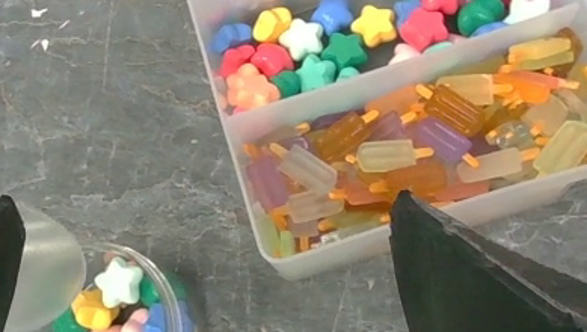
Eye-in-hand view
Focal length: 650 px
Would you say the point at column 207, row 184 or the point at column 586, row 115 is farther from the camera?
The point at column 207, row 184
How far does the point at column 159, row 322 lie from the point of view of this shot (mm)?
303 mm
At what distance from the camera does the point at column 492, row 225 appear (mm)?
332 mm
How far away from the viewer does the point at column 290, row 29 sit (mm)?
354 mm
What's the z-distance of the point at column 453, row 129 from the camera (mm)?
321 mm
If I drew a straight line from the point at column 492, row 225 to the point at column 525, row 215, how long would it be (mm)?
16 mm
